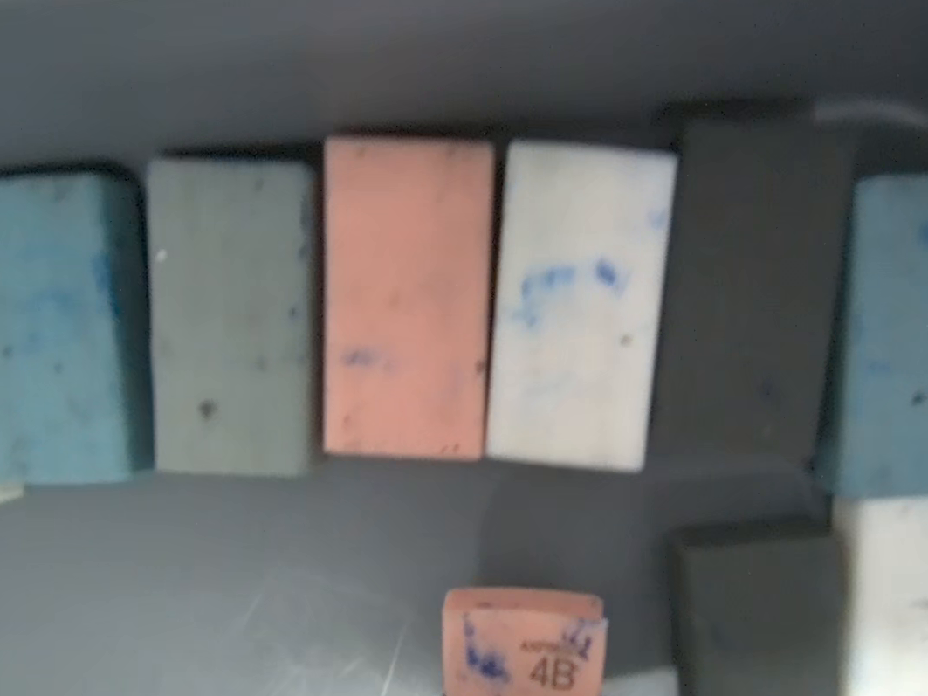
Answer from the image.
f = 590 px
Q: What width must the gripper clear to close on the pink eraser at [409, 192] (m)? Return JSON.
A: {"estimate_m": 0.025}
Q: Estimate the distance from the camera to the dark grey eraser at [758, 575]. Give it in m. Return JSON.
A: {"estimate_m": 0.094}
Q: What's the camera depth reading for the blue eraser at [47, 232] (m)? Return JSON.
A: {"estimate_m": 0.089}
